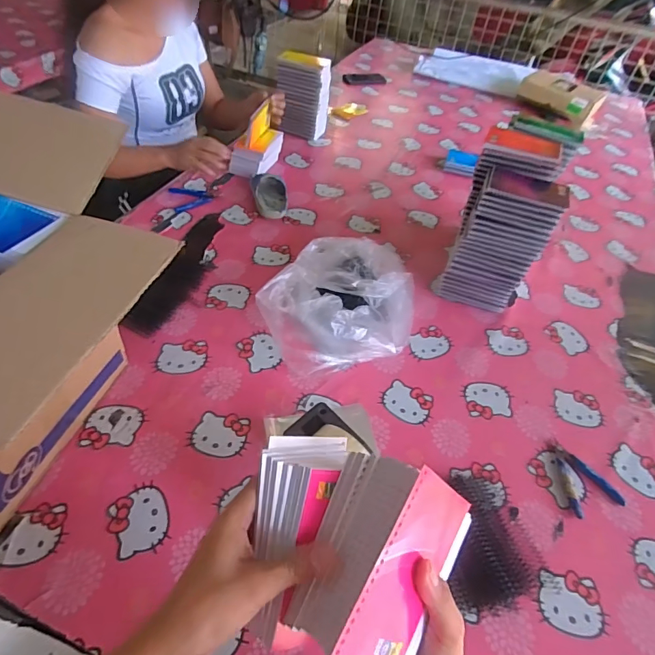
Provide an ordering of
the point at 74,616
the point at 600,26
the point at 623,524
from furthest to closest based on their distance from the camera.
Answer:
the point at 600,26 > the point at 623,524 > the point at 74,616

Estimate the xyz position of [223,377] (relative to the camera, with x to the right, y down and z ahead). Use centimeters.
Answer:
(-17.6, 8.3, 74.6)

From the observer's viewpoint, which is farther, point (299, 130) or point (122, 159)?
point (299, 130)

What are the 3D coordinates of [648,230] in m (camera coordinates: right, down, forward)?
(0.860, -0.259, 1.188)

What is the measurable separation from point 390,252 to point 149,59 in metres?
0.79

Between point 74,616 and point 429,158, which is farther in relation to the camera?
point 429,158

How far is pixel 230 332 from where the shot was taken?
2.675 ft

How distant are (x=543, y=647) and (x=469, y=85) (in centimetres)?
202.1

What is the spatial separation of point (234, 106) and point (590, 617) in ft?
4.83

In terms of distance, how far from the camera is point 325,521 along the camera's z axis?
0.33m

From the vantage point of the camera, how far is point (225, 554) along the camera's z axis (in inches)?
12.23

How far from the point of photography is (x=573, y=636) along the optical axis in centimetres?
54.3

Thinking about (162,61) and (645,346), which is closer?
(645,346)

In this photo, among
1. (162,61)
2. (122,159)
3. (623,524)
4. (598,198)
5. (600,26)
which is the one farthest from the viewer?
(600,26)

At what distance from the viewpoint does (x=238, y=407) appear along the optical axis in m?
0.71

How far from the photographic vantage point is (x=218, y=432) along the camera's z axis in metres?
0.68

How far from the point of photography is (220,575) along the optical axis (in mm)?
297

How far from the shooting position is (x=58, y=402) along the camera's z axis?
57.9 centimetres

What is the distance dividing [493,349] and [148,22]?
45.29 inches

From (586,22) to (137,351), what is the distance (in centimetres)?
248.4

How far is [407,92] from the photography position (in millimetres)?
1842

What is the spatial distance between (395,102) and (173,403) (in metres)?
1.54

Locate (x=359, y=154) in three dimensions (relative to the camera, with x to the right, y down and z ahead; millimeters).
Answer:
(100, -542, 1392)
